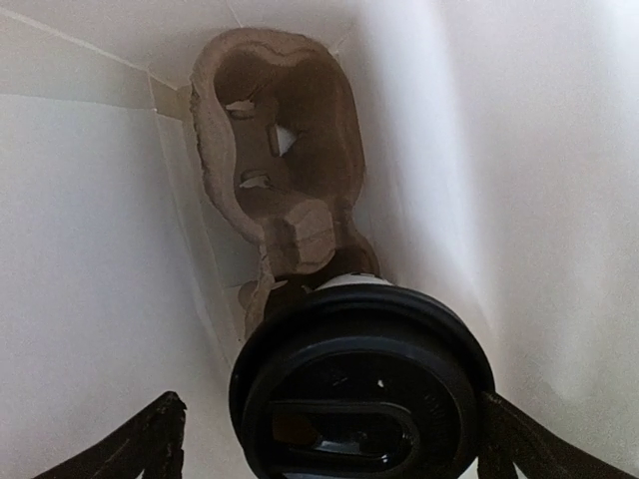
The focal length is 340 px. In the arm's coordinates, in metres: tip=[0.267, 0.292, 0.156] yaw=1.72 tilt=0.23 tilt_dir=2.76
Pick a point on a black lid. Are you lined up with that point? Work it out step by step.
Black lid: pixel (357, 383)
Where the gripper would land: (330, 418)
Offset right in the picture ≈ 0.008 m
Offset up in the picture ≈ 0.014 m
Picture right, in the arm's axes = (cos(yaw), sin(yaw)) = (cos(1.72), sin(1.72)) = (-0.149, 0.989)
Picture up, in the arm's axes = (-sin(yaw), cos(yaw)) = (-0.989, -0.149)
Move = offset right * picture right + offset up * picture up = 0.008 * (-0.149, 0.989) + 0.014 * (-0.989, -0.149) = (-0.015, 0.006) m
New position = tip + move = (0.267, 0.292) + (-0.015, 0.006) = (0.252, 0.298) m
Length of the move = sqrt((-0.015)^2 + 0.006^2) = 0.016 m
Lined up (within 0.02 m)? 0.016 < 0.02, so yes
